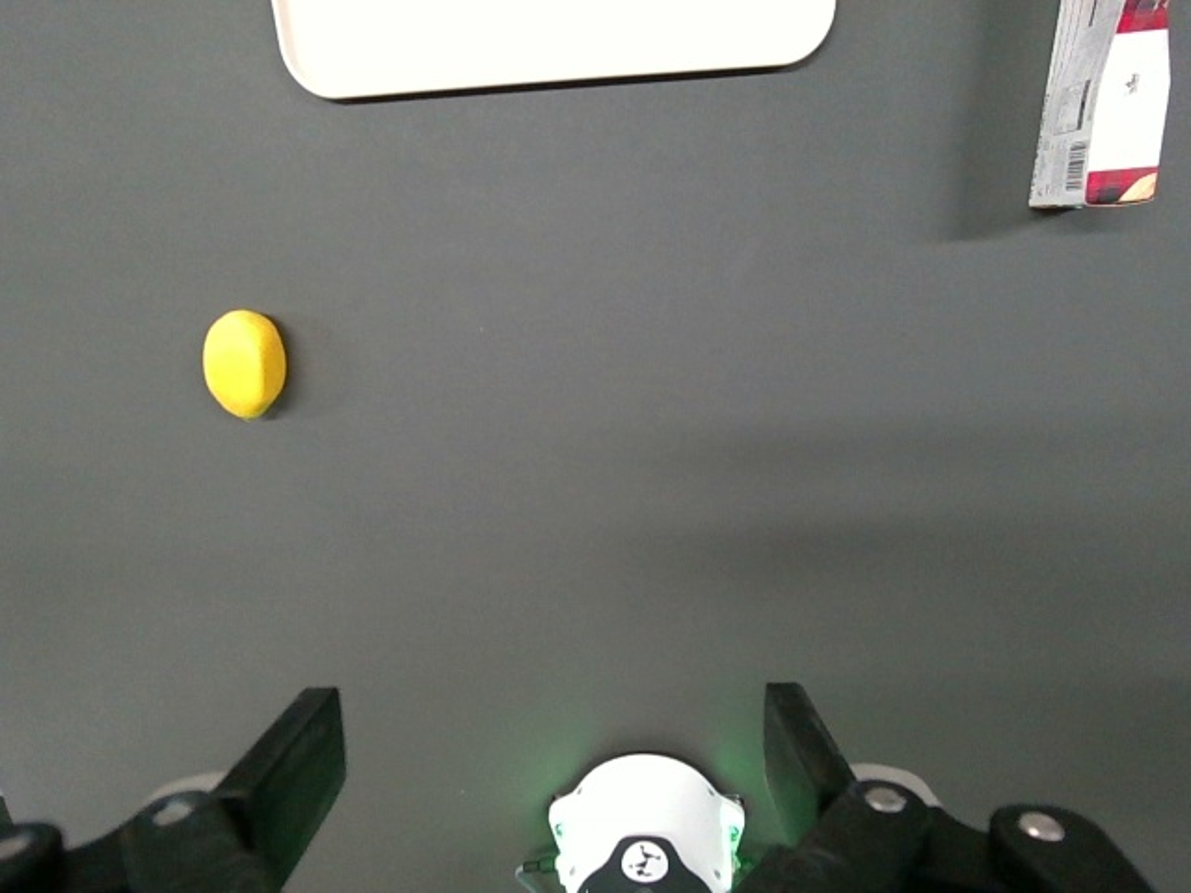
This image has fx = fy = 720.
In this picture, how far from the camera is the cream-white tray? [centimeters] approx. 49.8 centimeters
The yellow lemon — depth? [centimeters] approx. 55.1 centimeters
